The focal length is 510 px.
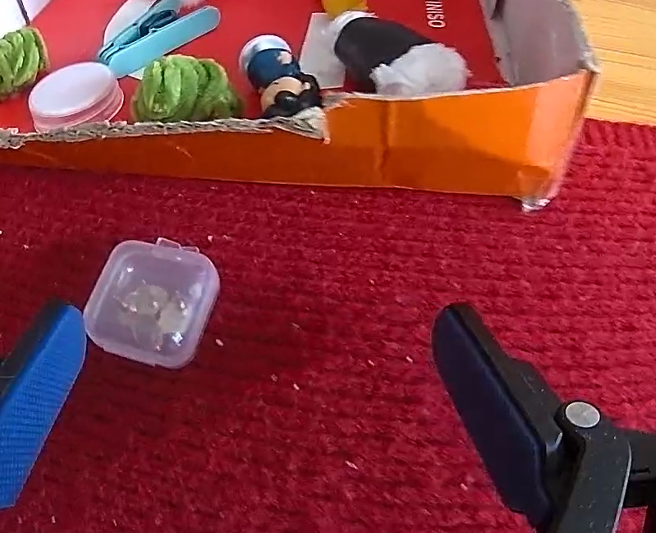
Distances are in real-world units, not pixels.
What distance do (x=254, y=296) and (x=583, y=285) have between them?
101 millimetres

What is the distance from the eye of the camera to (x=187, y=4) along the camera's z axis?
0.741 ft

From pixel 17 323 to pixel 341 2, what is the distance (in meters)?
0.185

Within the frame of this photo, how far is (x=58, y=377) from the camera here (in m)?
0.095

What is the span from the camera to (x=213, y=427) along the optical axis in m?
0.129

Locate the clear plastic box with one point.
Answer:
[150, 302]

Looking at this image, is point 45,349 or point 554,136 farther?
point 554,136

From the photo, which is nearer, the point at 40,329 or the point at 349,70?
the point at 40,329

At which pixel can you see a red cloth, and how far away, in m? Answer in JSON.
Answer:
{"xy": [506, 271], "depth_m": 0.149}

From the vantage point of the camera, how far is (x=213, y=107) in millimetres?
164

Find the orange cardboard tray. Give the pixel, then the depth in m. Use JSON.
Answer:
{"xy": [439, 149], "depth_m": 0.131}

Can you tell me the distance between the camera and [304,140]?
0.400 ft

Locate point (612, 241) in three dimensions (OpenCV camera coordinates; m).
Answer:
(0.096, -0.004, 0.152)

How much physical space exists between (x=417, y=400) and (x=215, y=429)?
0.175 feet

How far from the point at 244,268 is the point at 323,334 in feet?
0.108

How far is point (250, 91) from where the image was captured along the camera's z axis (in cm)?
19.2

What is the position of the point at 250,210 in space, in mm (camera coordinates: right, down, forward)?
(-25, -18, 164)

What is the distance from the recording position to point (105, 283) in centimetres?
13.8

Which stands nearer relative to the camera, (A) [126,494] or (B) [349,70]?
(A) [126,494]

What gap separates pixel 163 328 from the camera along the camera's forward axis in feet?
0.426
